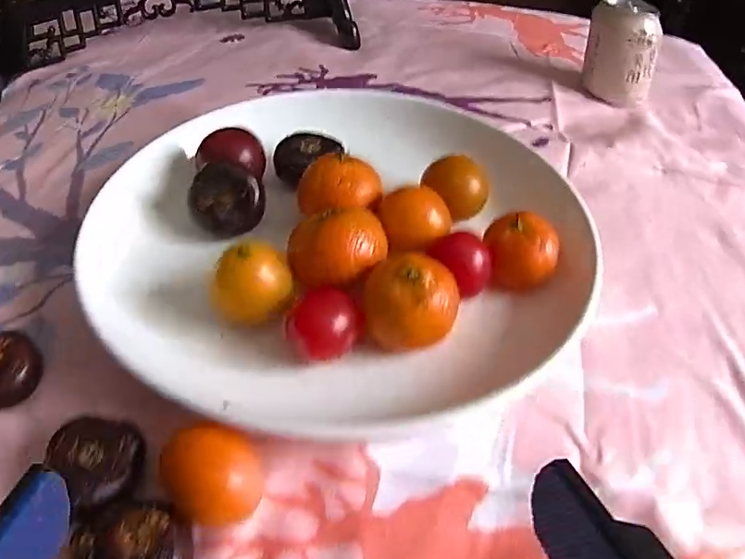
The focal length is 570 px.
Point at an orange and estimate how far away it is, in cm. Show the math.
Pixel: (412, 298)
Edge pixels: (405, 253), (417, 348)
Size in the image = √((417 − 405)² + (348 − 253)²) = 96 px
True size ≈ 3.8 cm
Depth = focal length × true size ÷ size in the image = 570 × 3.8 ÷ 96 = 22.6 cm
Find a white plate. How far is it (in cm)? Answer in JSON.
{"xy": [144, 260], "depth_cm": 28.6}
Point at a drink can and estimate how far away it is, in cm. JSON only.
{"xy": [623, 47], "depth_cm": 37.9}
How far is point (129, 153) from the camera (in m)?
0.382
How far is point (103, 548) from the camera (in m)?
0.173
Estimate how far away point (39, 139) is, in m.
0.425
